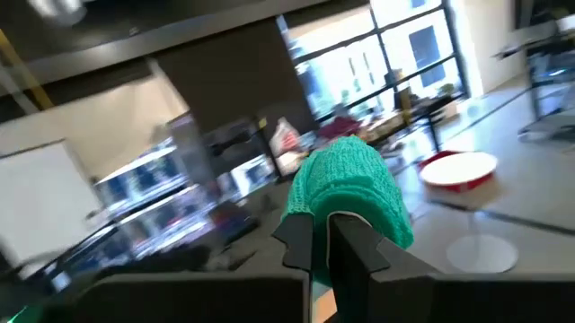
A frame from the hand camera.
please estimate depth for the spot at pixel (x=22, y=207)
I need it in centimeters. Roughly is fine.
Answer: 214
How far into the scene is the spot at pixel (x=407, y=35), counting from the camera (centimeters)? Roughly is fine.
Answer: 402
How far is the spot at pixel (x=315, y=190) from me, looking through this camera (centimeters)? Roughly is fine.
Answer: 10
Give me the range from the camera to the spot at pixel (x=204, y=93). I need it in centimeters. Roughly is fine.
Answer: 310
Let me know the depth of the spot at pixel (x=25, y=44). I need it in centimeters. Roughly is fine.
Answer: 249
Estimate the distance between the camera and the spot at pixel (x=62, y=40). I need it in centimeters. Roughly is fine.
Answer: 259
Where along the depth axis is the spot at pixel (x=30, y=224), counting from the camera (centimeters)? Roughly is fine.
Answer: 215
